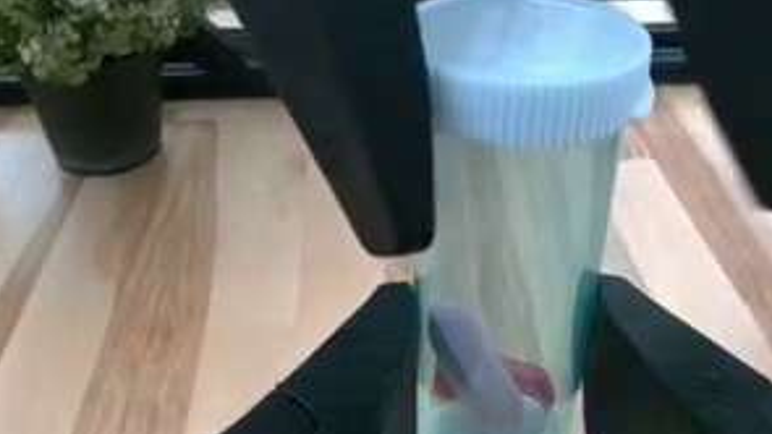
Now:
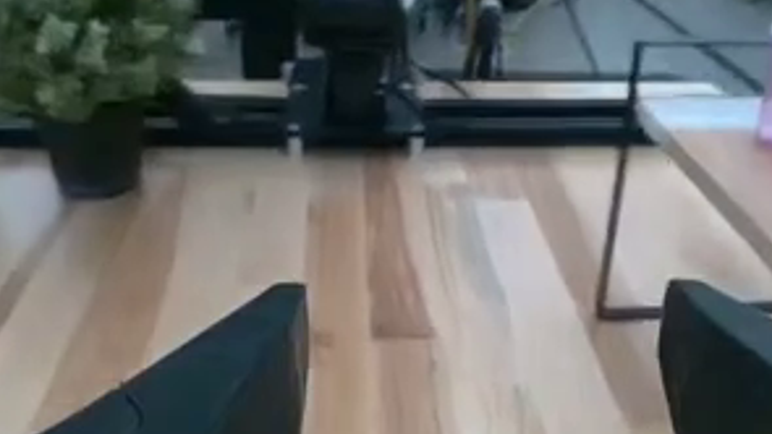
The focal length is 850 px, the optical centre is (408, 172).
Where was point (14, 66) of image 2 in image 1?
out of view
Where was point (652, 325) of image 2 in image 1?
out of view
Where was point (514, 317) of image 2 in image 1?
hidden
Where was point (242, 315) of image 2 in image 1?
on the gripper
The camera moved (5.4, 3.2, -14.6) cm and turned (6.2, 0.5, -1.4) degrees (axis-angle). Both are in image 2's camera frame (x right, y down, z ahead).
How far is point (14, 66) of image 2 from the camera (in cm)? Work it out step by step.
Same point in image 1: out of view, so can't triangulate
Depth by eye: about 56.4 cm
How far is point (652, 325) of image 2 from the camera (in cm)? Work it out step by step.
Same point in image 1: out of view, so can't triangulate
Depth by eye: about 53.5 cm
